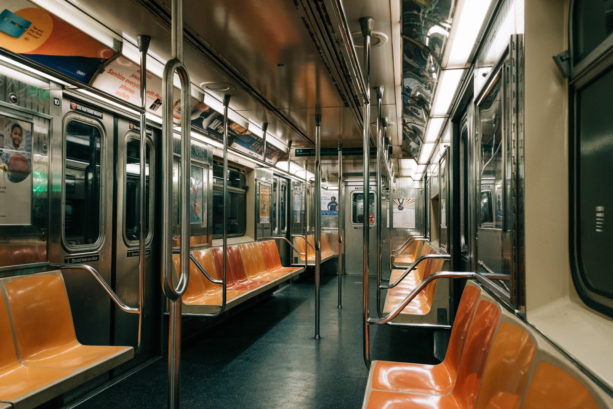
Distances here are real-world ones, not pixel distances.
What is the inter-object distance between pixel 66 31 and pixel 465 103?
2.99 metres

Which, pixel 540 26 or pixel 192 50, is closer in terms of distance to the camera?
pixel 540 26

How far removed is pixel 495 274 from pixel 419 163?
20.1ft

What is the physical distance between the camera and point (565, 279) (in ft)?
5.13

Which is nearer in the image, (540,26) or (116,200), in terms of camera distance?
(540,26)

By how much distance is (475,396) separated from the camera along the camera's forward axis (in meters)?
1.65

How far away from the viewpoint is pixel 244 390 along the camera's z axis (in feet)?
10.0

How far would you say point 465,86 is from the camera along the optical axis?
3076mm

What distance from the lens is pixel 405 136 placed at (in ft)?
20.7

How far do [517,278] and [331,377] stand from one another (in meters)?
2.12

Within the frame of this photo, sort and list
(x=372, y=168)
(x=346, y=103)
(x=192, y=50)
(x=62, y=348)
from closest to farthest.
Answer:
(x=62, y=348), (x=192, y=50), (x=346, y=103), (x=372, y=168)

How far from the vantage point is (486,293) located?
1992mm

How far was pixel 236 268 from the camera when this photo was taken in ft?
17.4

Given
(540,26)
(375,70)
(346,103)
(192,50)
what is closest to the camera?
(540,26)

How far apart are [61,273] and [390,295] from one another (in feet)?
9.70

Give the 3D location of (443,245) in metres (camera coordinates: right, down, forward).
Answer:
(1.67, 0.50, 5.02)

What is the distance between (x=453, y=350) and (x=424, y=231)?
6831mm

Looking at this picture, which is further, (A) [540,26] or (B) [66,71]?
(B) [66,71]

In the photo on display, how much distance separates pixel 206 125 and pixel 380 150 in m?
2.21

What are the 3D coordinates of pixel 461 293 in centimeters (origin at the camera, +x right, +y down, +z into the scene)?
(140, 81, 372)

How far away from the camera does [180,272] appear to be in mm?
1431

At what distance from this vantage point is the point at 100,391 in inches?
120

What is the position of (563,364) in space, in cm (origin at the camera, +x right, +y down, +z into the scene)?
(65, 40, 104)
